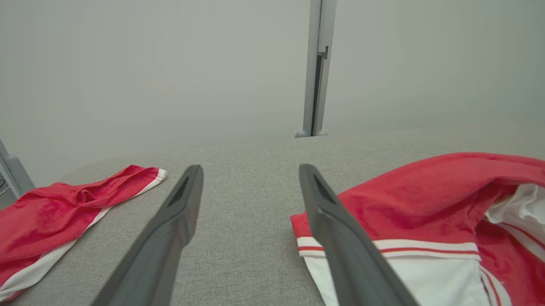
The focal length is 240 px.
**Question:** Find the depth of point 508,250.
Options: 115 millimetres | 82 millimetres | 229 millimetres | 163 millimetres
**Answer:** 229 millimetres

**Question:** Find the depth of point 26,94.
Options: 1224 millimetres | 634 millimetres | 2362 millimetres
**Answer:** 634 millimetres

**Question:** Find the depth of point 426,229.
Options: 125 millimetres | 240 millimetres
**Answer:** 240 millimetres

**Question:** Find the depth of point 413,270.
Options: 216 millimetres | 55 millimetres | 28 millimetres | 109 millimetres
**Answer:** 216 millimetres

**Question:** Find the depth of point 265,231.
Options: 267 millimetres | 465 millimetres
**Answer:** 267 millimetres

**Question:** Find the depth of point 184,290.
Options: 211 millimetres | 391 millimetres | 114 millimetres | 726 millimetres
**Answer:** 211 millimetres

